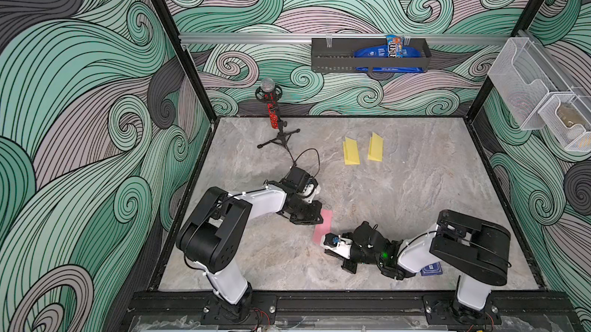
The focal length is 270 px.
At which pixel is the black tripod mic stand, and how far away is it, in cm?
(272, 93), 97.9 cm
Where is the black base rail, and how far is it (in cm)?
(138, 307), 76.0 cm
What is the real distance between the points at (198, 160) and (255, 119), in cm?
29.4
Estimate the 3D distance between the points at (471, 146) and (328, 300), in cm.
81.9
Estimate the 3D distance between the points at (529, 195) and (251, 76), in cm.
111.5
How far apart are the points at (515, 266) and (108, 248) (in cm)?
113.9
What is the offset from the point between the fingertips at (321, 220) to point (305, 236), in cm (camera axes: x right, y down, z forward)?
-5.3, 4.3, -3.1
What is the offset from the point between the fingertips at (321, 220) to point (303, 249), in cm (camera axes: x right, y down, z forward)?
-5.5, 7.3, -5.4
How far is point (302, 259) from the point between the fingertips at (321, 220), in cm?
13.5
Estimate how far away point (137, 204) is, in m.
0.79
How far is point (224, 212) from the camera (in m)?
0.53
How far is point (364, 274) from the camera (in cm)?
81.2
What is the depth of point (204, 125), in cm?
122.7
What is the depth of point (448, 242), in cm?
49.1
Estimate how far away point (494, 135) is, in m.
1.11
